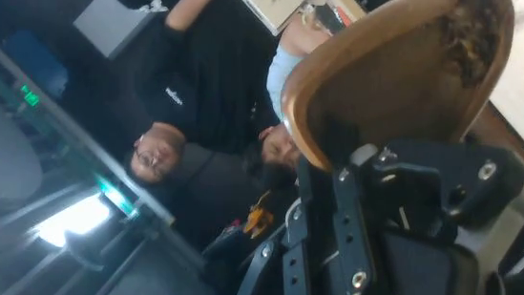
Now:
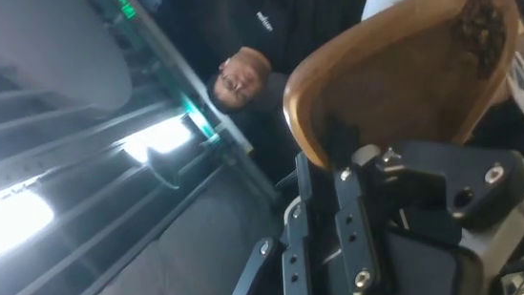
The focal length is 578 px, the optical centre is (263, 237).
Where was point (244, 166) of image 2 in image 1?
[168, 238]
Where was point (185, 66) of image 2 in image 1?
[96, 147]
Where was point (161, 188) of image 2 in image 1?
[84, 271]
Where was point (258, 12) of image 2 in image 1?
[166, 88]
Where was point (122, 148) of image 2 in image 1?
[38, 235]
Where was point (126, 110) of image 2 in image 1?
[38, 196]
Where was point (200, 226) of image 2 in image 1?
out of view
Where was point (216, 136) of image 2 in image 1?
[135, 211]
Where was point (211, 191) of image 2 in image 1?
[136, 267]
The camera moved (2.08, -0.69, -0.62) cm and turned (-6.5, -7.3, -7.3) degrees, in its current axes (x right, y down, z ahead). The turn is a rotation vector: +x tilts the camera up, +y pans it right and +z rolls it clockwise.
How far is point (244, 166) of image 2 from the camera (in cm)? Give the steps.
Same point in image 1: (168, 238)
Lens distortion: small
With the camera's turn undone = (168, 238) rotated by (6.5, 7.3, 7.3) degrees = (247, 165)
Disparity in x = 247 - 244 = 3 px, too small to triangulate
Depth ~ 464.2 cm
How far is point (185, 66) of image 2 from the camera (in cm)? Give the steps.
Same point in image 1: (96, 147)
Lens distortion: small
With the camera's turn undone = (96, 147) rotated by (6.5, 7.3, 7.3) degrees = (187, 66)
Disparity in x = 187 - 185 = 2 px, too small to triangulate
Depth ~ 434.4 cm
